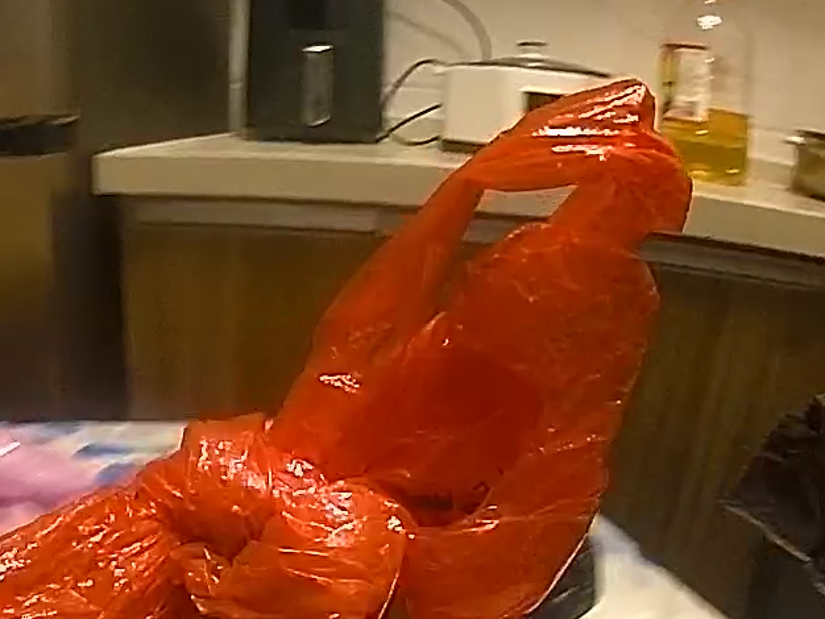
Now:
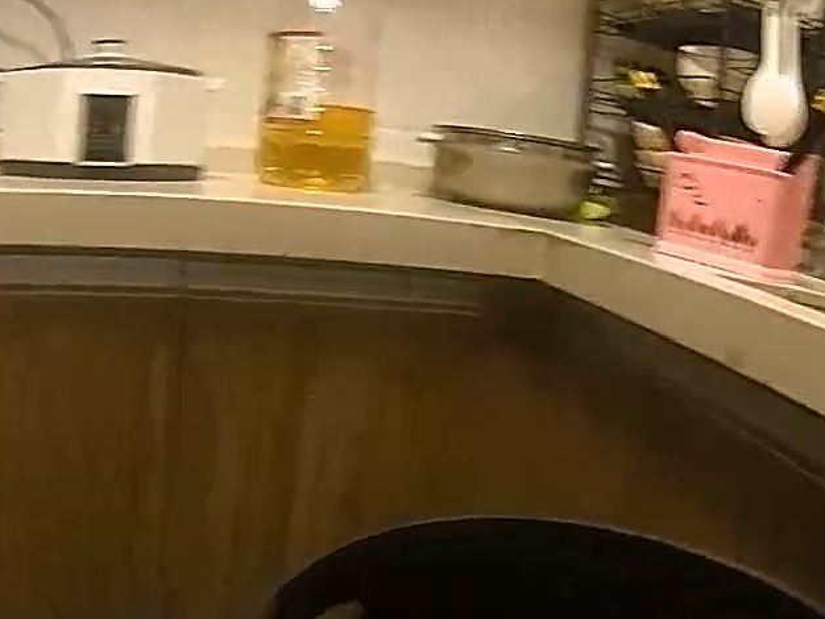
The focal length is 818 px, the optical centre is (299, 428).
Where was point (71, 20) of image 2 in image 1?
[487, 20]
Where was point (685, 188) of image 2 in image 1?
out of view
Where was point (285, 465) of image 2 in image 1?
[690, 406]
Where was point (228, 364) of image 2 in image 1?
[655, 320]
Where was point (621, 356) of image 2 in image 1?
out of view
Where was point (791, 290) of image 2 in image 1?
out of view
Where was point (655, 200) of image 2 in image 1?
out of view
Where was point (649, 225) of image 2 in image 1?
out of view
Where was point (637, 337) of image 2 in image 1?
out of view
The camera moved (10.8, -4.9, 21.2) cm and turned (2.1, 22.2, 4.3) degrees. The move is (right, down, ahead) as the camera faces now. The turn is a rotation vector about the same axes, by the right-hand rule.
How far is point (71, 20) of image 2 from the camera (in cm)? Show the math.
In image 1: (487, 20)
Lens distortion: too large to triangulate
Estimated depth ≈ 109.3 cm
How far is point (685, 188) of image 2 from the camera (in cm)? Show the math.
In image 1: out of view, so can't triangulate
Estimated depth ≈ 74.5 cm
